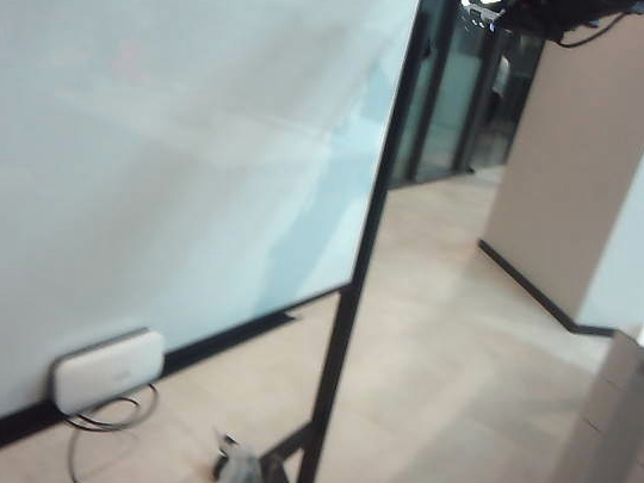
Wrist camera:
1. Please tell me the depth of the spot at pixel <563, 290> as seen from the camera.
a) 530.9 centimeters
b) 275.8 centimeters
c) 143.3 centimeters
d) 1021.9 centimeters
b)
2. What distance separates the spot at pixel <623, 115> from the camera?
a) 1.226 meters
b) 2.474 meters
b)
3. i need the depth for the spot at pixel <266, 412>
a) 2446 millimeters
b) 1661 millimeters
b)
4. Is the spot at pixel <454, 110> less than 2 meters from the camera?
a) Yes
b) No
b)
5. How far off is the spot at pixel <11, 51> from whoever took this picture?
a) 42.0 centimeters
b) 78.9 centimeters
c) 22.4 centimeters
a)
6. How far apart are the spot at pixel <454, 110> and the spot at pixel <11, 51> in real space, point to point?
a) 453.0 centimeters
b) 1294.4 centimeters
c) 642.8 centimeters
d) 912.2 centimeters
a)
